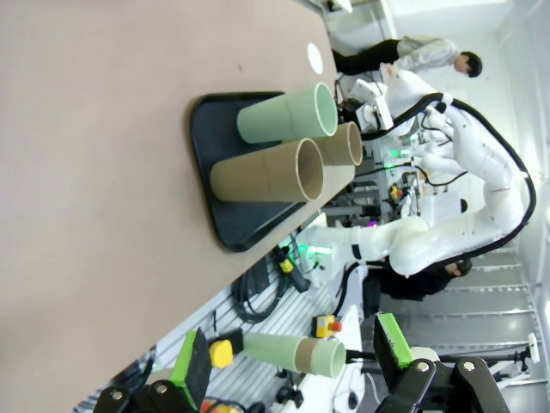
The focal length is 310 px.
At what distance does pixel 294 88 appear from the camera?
2.403 feet

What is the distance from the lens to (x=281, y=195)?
1.365 feet

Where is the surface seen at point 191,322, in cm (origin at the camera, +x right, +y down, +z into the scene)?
(-17.6, 23.1, 61.1)

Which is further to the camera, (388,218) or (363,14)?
(363,14)

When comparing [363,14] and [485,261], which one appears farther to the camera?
[485,261]

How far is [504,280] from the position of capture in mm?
3568

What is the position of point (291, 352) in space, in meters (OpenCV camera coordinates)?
(0.036, 0.317, 0.658)

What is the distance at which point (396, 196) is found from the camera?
233.5 centimetres

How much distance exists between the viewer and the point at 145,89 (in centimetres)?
37.5

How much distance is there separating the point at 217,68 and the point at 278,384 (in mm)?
856

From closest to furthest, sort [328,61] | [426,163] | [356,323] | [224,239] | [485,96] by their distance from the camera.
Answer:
[224,239]
[328,61]
[356,323]
[426,163]
[485,96]

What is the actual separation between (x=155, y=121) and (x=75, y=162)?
0.132 m

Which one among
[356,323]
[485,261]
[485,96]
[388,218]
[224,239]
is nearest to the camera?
[224,239]

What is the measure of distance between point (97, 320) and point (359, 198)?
105.66 inches

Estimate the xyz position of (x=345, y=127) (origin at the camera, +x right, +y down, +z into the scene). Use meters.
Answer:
(0.131, -0.156, 0.562)

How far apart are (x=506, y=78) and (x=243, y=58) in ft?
16.277

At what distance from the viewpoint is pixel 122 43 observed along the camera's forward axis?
1.107ft

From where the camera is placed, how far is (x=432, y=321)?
11.662 ft

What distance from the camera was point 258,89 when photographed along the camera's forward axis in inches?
23.72

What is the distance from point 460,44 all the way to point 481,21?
804 millimetres

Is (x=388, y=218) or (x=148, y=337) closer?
(x=148, y=337)

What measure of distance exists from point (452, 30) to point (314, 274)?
4127 millimetres

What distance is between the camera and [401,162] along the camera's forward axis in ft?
7.446
